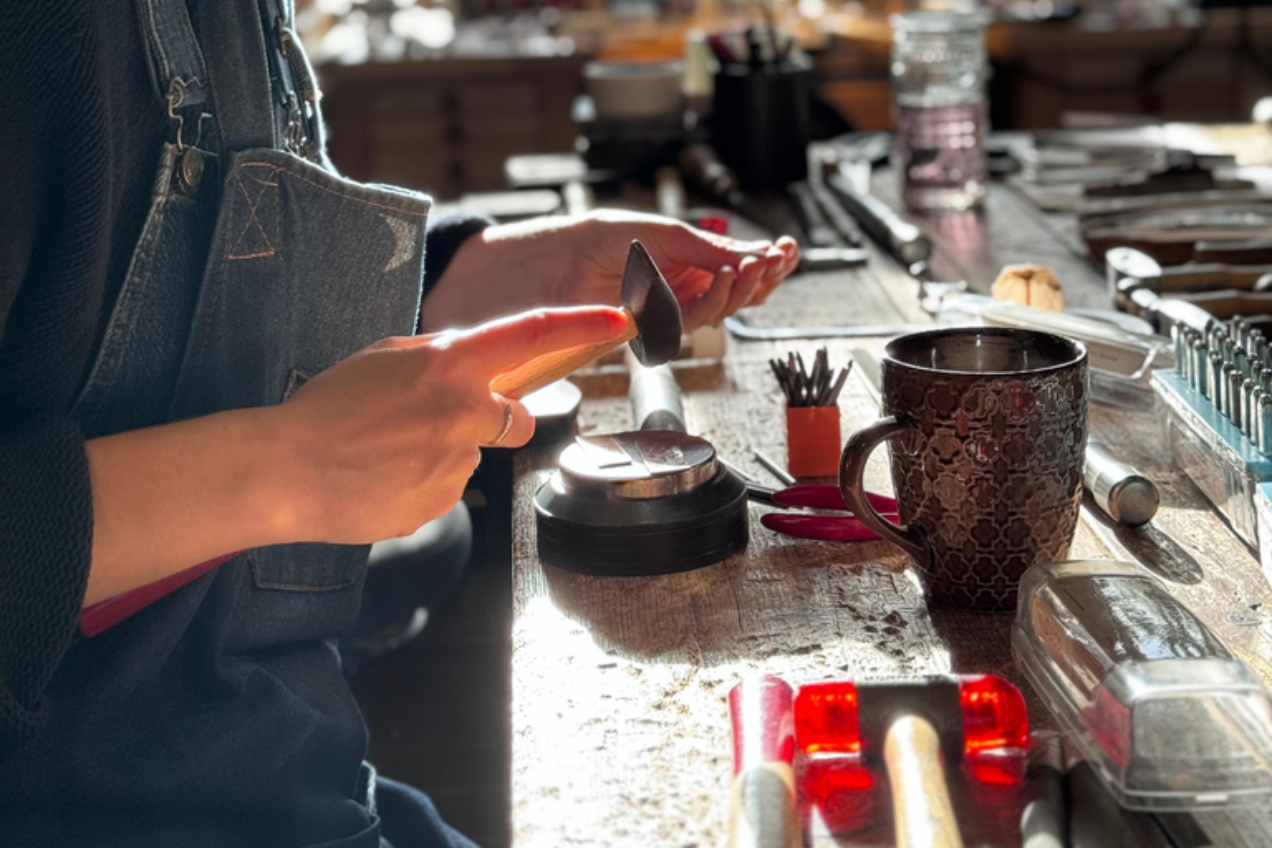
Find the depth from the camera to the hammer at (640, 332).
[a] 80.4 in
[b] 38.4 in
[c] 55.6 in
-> [b] 38.4 in
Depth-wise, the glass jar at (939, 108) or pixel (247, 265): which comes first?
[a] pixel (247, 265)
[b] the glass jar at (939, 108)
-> [a] pixel (247, 265)
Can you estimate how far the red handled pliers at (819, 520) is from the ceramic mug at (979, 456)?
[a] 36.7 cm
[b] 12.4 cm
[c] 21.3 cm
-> [b] 12.4 cm
